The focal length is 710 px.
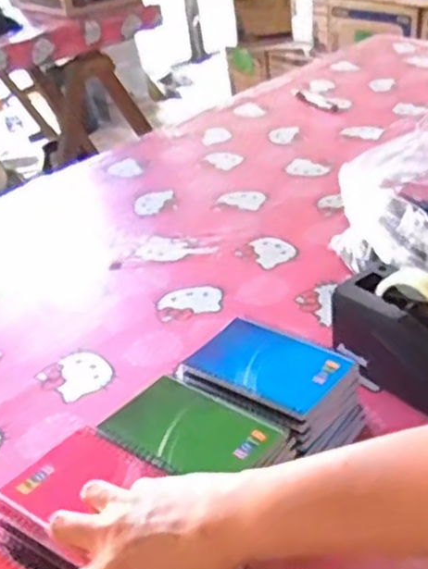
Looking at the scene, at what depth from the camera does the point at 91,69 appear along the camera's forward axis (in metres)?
2.34

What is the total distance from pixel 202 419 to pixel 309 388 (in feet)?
0.31

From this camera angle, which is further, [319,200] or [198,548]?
[319,200]

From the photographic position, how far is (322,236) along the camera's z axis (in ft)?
3.21

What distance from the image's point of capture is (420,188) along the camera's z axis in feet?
2.86

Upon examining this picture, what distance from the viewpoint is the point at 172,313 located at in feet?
2.83

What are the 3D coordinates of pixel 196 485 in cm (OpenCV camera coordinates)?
(-1.0, 11.7, 40.2)

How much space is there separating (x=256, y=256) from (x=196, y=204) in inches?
8.51

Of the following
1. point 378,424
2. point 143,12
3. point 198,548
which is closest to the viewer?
point 198,548

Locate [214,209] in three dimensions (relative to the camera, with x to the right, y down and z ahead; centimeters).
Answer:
(0.3, -10.9, 109.5)

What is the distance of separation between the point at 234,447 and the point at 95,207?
0.69 meters

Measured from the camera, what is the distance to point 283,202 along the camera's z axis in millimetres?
1095

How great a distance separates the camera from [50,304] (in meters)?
0.92

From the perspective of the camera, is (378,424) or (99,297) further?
(99,297)

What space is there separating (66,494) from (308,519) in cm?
21.6

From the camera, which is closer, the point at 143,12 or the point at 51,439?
the point at 51,439

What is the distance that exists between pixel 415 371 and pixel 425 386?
0.02 metres

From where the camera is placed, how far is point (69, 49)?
228.2 centimetres

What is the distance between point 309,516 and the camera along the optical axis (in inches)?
14.34

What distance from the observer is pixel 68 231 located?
1.09 m

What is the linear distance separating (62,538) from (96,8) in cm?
211.4

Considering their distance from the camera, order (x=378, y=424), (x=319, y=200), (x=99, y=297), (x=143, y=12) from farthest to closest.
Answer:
(x=143, y=12) → (x=319, y=200) → (x=99, y=297) → (x=378, y=424)

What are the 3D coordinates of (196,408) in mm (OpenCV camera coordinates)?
(-14, 103, 579)
